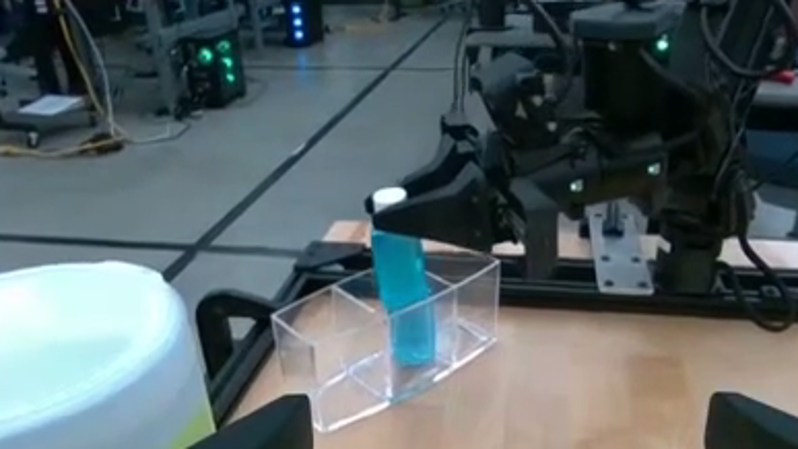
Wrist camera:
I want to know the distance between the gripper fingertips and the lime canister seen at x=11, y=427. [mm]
136 mm
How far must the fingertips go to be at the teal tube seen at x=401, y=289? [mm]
386 mm
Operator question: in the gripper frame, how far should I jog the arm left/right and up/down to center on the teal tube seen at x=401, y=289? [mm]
left by 42 mm / down by 106 mm
